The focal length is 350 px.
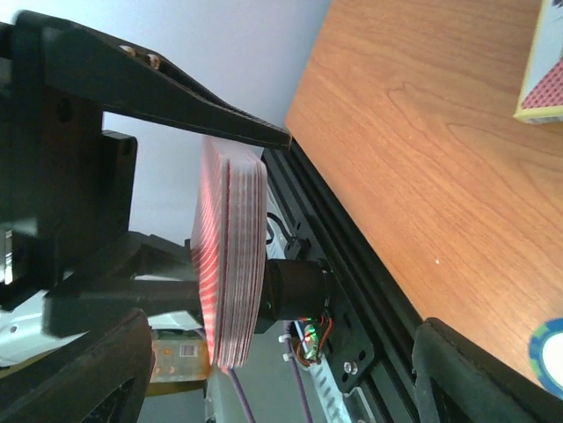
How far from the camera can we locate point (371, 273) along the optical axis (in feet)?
1.042

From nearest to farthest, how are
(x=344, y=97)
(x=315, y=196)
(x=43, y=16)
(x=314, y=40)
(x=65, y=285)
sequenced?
(x=43, y=16)
(x=65, y=285)
(x=344, y=97)
(x=315, y=196)
(x=314, y=40)

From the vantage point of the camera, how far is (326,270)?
1.186 ft

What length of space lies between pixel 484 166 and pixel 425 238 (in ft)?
0.220

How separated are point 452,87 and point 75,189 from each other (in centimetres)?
25.7

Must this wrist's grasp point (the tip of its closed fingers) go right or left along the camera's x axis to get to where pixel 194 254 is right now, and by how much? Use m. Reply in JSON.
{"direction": "left", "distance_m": 0.040}

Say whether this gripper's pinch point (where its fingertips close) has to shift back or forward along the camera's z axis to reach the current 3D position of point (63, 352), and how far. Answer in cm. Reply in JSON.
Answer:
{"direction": "back", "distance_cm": 3.0}

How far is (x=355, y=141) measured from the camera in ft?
1.182

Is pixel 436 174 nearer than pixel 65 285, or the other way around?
pixel 65 285

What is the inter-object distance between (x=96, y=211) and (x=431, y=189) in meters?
0.228

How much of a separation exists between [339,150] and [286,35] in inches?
8.78

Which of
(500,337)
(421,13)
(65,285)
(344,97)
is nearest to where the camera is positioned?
(65,285)

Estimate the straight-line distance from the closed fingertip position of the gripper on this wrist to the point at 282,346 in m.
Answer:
0.381

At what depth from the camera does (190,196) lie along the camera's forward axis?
2.031 feet

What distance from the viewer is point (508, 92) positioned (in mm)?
219

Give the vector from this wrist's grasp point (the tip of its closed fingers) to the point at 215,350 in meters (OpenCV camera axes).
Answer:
(-0.020, 0.006, 0.004)

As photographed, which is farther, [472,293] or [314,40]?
[314,40]

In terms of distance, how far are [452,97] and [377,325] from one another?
0.195 m

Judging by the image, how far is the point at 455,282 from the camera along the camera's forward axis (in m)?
0.236

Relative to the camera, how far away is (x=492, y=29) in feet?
0.768

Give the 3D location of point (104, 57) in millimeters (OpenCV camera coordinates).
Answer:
(-53, -46, 102)

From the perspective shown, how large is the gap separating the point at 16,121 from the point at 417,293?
26.1cm

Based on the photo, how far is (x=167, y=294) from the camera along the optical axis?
13.5 cm

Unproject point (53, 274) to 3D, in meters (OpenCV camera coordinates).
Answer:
(-0.088, 0.024, 0.131)

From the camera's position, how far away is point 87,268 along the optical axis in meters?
0.141

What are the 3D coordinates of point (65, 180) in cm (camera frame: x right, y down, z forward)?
(-8.0, -1.1, 12.7)

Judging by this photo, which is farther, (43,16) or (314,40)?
(314,40)
